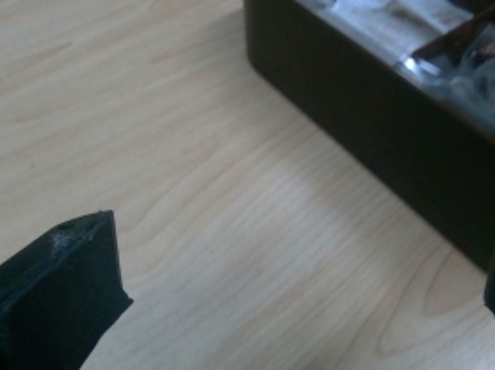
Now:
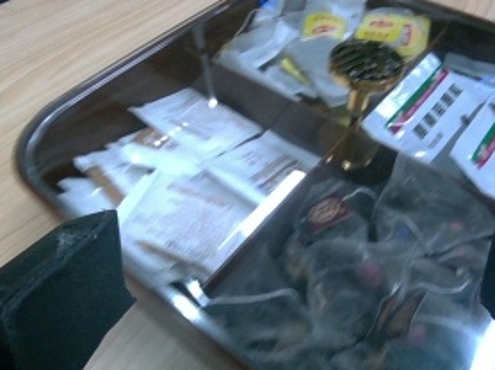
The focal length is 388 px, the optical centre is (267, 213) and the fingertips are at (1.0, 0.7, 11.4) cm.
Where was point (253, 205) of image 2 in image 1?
[434, 30]
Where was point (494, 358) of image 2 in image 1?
out of view
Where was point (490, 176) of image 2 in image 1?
out of view
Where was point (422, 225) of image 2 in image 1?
out of view
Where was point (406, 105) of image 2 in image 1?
out of view
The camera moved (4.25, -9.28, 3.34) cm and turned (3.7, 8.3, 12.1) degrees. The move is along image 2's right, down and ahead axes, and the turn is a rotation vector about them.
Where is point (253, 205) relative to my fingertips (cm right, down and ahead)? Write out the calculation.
In image 1: (434, 30)
Lens distortion: small
Without the rotation = (434, 30) rotated by (-3.7, -8.3, -12.1) degrees = (332, 44)
Parallax in y = 44 - 205 = -161 px
Pixels from centre = 44 - 213 = -169 px
Depth = (focal length · move down - pixels from centre · move ahead) / parallax = (388 · (-9.28) - (-169) · 3.34) / (-161) = (-3600.64 - (-564.46)) / (-161) = -3036.18 / (-161) = 18.9 cm
Right of the camera = (x - centre x) · depth / focal length = (253 - 267) · 18.9 / 388 = -0.7 cm
Down from the camera = (y - centre y) · depth / focal length = (205 - 213) · 18.9 / 388 = -0.4 cm
Offset = (right, down, depth) - fingertips = (-0.7, -0.4, 18.9) - (1.0, 0.7, 11.4) = (-1.7, -1.1, 7.5) cm
If I closed now, would that point be between the fingertips? no
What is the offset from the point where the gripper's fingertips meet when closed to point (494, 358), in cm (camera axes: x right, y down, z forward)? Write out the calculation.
In image 1: out of view, so can't triangulate
Estimated depth ≈ 13.0 cm
Right of the camera = (x - centre x) · depth / focal length = (494 - 267) · 13.0 / 388 = 7.6 cm
Down from the camera = (y - centre y) · depth / focal length = (358 - 213) · 13.0 / 388 = 4.9 cm
Offset = (right, down, depth) - fingertips = (7.6, 4.9, 13.0) - (1.0, 0.7, 11.4) = (6.6, 4.2, 1.6) cm
If I closed now, would that point be between the fingertips? no
